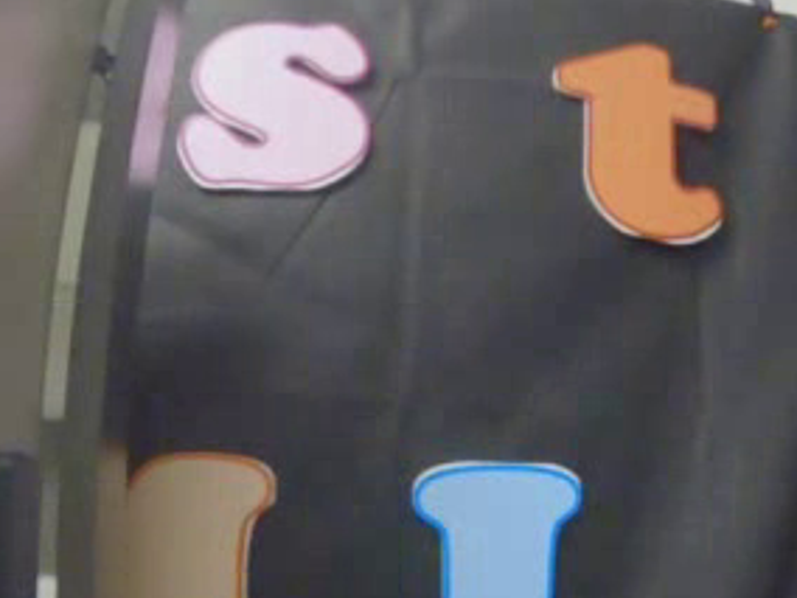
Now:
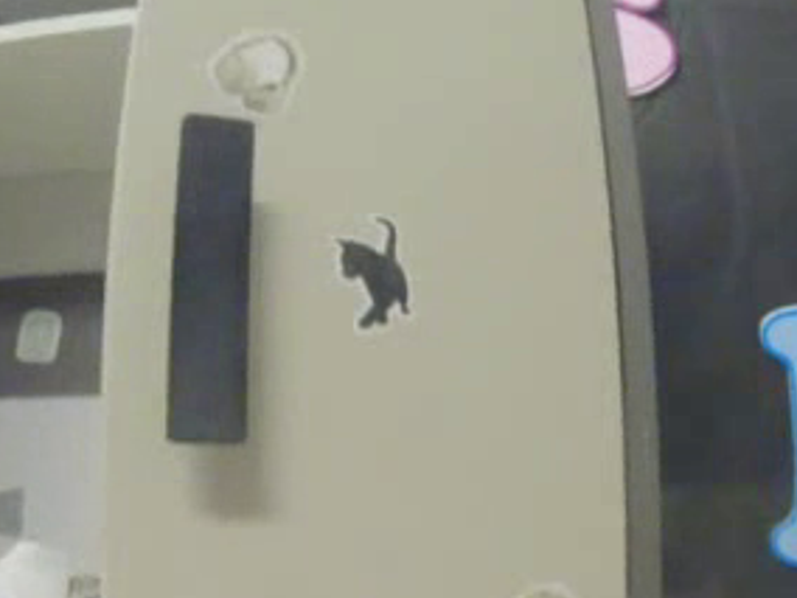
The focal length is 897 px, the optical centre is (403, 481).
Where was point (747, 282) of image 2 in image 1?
[406, 430]
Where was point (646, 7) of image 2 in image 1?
[348, 78]
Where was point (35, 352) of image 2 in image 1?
out of view
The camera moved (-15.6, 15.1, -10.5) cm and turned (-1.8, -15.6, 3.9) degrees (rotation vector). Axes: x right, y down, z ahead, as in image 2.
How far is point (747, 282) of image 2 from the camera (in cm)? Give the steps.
Same point in image 1: (406, 430)
Lens distortion: too large to triangulate
Depth: about 88.2 cm
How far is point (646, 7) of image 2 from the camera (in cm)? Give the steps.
Same point in image 1: (348, 78)
Lens distortion: too large to triangulate
Depth: about 90.2 cm
